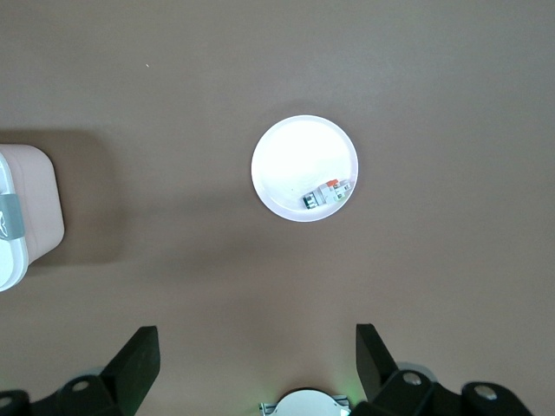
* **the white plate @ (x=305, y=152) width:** 0.18m
